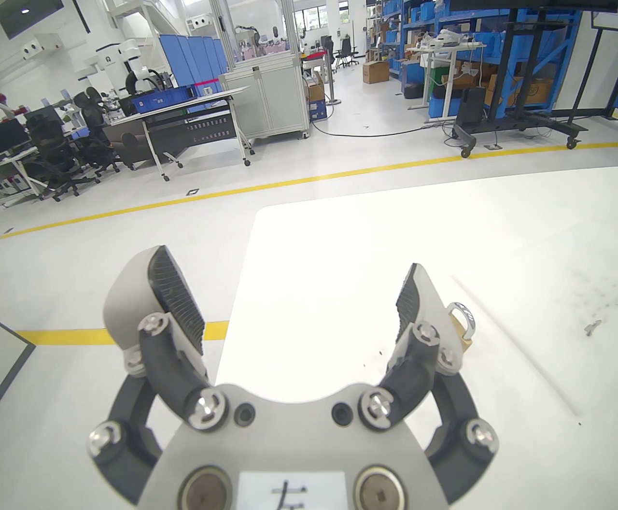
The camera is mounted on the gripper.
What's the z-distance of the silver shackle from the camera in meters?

Approx. 0.225 m

